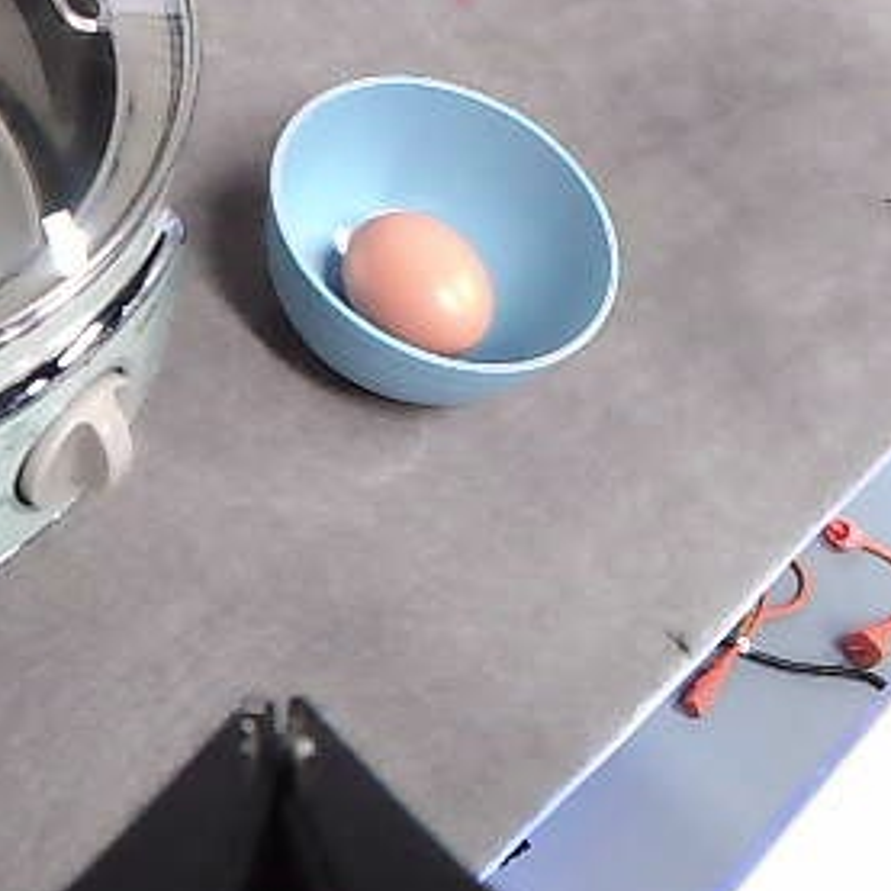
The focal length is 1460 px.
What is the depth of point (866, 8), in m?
0.67
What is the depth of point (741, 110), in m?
0.61
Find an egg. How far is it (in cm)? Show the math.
Pixel: (419, 281)
Opposite edges: (349, 244), (493, 316)
Span in pixels = sqrt((493 - 349)**2 + (316 - 244)**2) = 161 px
True span ~ 5.2 cm
Distance from the camera = focal length * true span / span in pixels = 1460 * 5.2 / 161 = 47.2 cm
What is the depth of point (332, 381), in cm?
48.7
